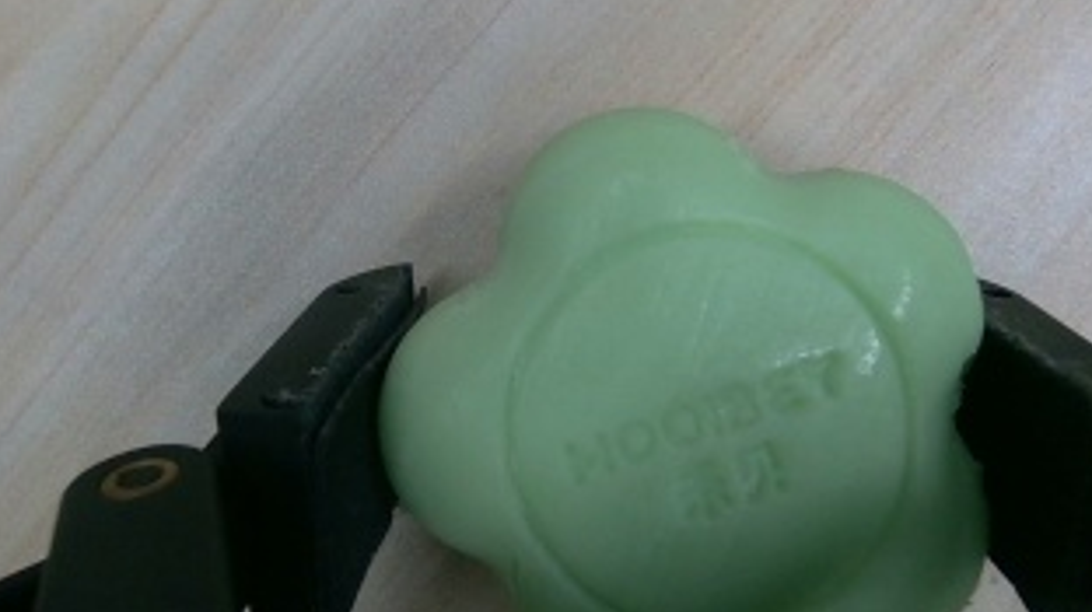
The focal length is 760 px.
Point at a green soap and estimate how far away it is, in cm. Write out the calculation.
Location: (670, 400)
Endpoints: (382, 403), (956, 393)
Apparent size = √((956 − 382)² + (403 − 393)²) = 574 px
Real size ≈ 5.6 cm
Distance = focal length × real size ÷ apparent size = 760 × 5.6 ÷ 574 = 7.4 cm
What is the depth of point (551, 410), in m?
0.07
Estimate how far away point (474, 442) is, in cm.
7.0
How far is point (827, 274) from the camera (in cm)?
7.0
